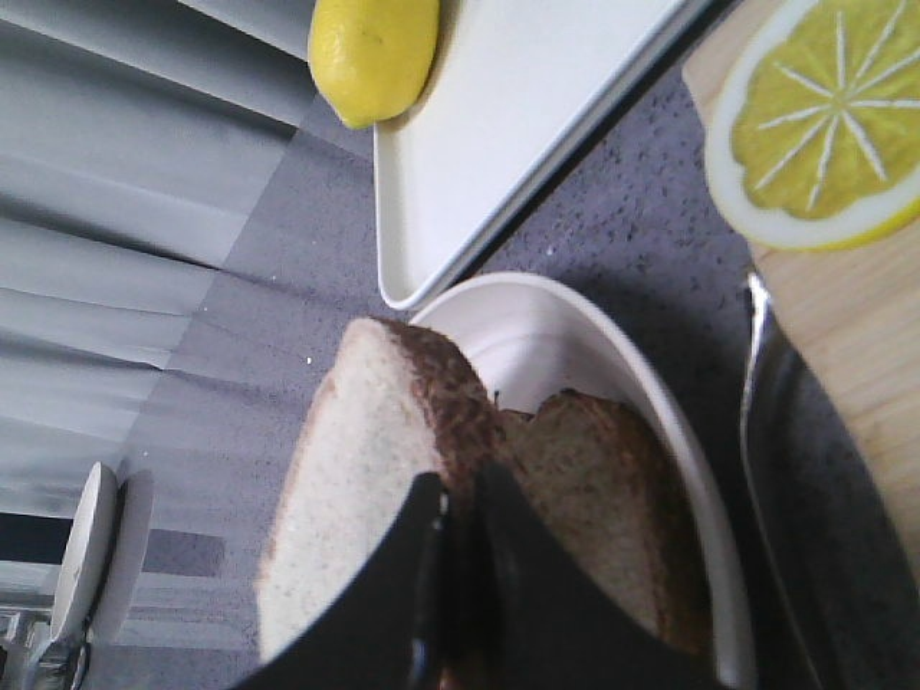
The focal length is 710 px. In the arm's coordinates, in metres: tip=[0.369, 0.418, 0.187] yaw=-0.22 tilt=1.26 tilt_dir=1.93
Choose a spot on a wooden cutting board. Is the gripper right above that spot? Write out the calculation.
Wooden cutting board: at (848, 305)
Where the gripper would land: (701, 560)
Error right in the image ≈ 0.044 m
Error up in the image ≈ 0.033 m
Image right, in the arm's axes = (cos(yaw), sin(yaw)) = (cos(-0.22), sin(-0.22)) = (0.976, -0.218)
Image up, in the arm's axes = (-sin(yaw), cos(yaw)) = (0.218, 0.976)
Move = error right × image right + error up × image up = 0.044 × (0.976, -0.218) + 0.033 × (0.218, 0.976) = (0.050, 0.023) m
Target = tip + move = (0.369, 0.418) + (0.050, 0.023) = (0.419, 0.441) m
Length of the move = √(0.050² + 0.023²) = 0.055 m
Lined up (within 0.02 m)? 0.055 ≥ 0.02, so no
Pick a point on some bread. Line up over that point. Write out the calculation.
Bread: at (400, 408)
Where the gripper would land: (701, 560)
Error right in the image ≈ -0.024 m
Error up in the image ≈ 0.030 m
Image right, in the arm's axes = (cos(yaw), sin(yaw)) = (cos(-0.22), sin(-0.22)) = (0.976, -0.218)
Image up, in the arm's axes = (-sin(yaw), cos(yaw)) = (0.218, 0.976)
Move = error right × image right + error up × image up = -0.024 × (0.976, -0.218) + 0.030 × (0.218, 0.976) = (-0.017, 0.035) m
Target = tip + move = (0.369, 0.418) + (-0.017, 0.035) = (0.352, 0.453) m
Length of the move = √((-0.017)² + 0.035²) = 0.039 m
Lined up before moving (within 0.02 m)? 0.039 ≥ 0.02, so no
